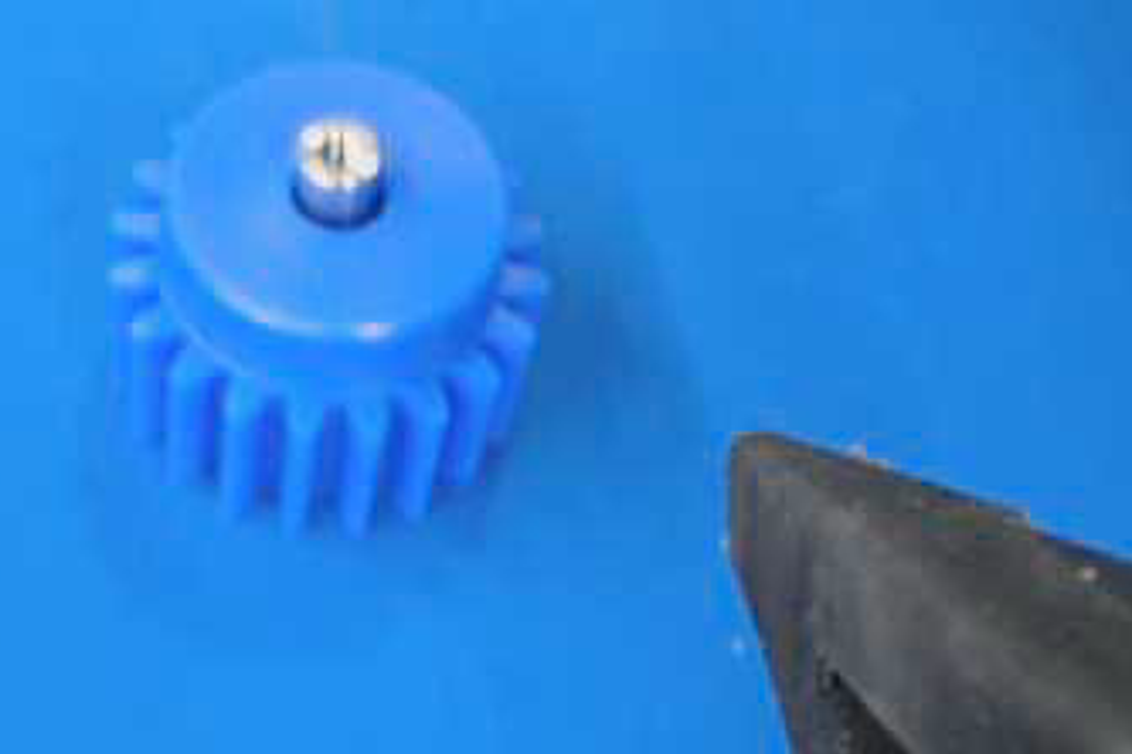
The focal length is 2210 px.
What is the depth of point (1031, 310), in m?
0.36
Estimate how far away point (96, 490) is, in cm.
32.9
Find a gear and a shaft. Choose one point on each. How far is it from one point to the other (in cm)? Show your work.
Gear: pixel (324, 310), depth ≈ 29.9 cm
Shaft: pixel (331, 168), depth ≈ 30.7 cm
Offset in the image plane ≈ 2.0 cm
Depth offset = 30.7 - 29.9 = 0.8 cm
Total distance = √(offset in the image plane² + depth offset²) = √(2.0² + 0.8²) = 2.2 cm
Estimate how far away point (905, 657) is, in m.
0.12
